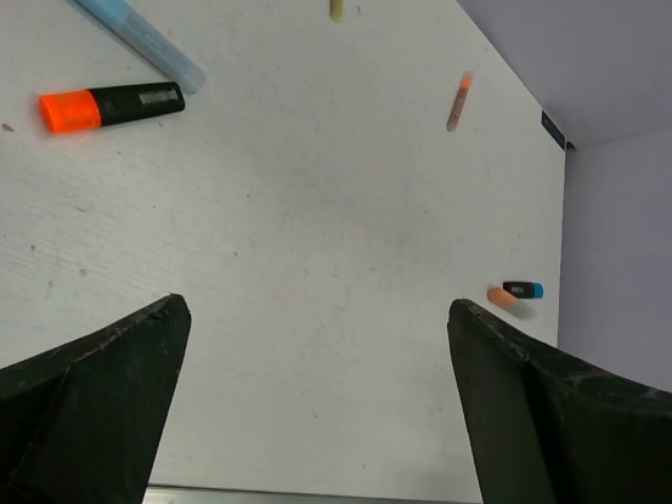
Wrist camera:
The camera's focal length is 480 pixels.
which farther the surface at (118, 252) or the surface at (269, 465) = surface at (269, 465)
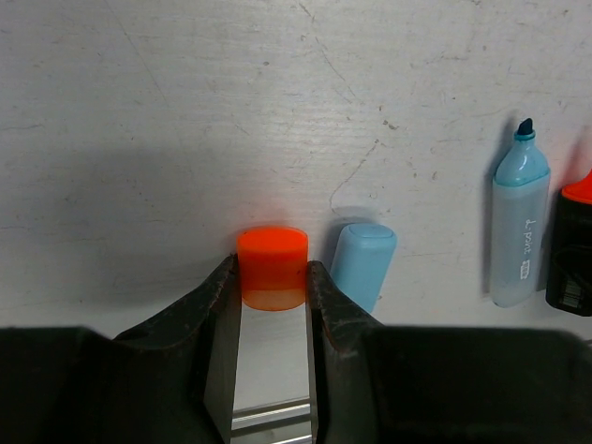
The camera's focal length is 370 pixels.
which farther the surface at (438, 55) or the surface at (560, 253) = surface at (560, 253)
